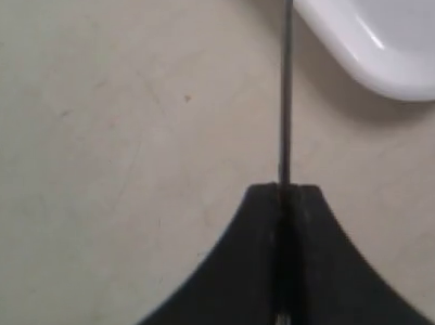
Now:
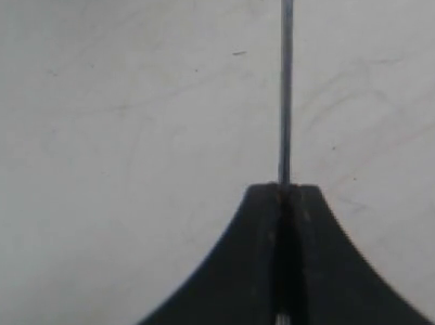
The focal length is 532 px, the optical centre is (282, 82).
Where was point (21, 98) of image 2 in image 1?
out of view
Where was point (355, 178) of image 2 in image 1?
out of view
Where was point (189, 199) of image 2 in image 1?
out of view
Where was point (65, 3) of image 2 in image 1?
[42, 228]
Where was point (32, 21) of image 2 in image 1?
[11, 245]
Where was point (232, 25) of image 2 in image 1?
[190, 241]
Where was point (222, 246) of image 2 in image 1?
on the gripper
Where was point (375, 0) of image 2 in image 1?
hidden
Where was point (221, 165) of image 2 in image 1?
out of view
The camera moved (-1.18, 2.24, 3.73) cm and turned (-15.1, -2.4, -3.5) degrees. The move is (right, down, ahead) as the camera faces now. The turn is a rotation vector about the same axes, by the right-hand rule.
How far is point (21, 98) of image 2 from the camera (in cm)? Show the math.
Match in image 1: out of view, so can't triangulate
Depth ≈ 20.2 cm
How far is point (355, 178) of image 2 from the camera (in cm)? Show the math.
Match in image 1: out of view, so can't triangulate
Depth ≈ 17.6 cm
